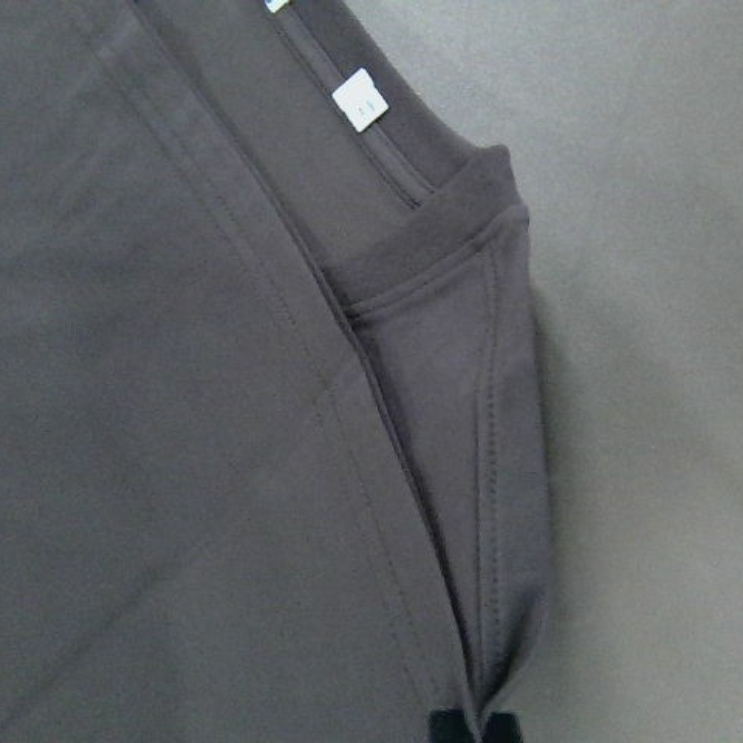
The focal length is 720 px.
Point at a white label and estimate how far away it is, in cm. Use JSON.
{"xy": [358, 99], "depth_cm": 24.2}
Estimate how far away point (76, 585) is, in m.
0.24
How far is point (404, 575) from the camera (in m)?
0.21
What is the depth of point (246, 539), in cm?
23.4
